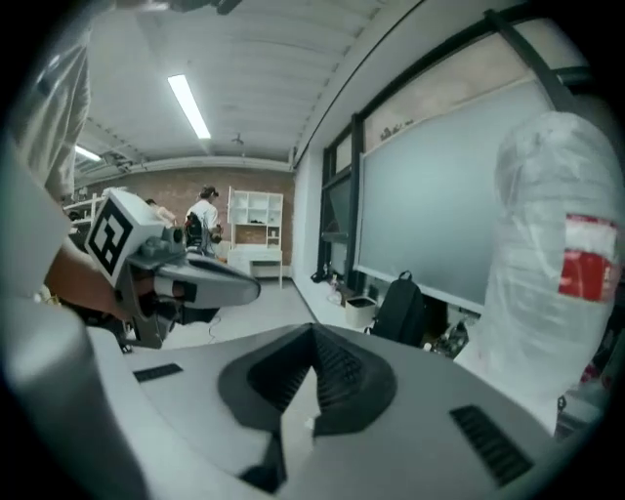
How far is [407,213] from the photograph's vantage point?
3.229 ft

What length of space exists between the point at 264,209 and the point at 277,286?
5.368 ft

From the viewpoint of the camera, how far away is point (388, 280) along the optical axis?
1.163 m

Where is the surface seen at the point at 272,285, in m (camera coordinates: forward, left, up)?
(2.991, 0.889, -0.720)

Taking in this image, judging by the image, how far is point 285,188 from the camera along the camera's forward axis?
122.72 inches

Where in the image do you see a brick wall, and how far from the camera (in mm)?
(185, 191), 2493 mm

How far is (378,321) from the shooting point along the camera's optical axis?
0.898 metres

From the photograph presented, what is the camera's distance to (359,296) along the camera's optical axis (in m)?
1.273

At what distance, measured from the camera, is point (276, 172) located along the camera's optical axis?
301.4 cm

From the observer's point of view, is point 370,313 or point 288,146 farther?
point 288,146

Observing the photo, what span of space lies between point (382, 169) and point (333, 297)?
1.451m

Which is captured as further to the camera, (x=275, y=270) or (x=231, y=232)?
(x=275, y=270)

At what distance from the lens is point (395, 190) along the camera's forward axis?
1085 mm

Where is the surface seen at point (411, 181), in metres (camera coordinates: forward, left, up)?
(0.920, -0.718, 0.525)

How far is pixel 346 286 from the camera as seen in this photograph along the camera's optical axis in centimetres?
159.4

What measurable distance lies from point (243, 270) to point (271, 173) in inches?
85.13

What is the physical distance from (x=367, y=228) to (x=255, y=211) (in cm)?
235.5

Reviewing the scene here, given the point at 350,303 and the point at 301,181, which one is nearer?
the point at 350,303
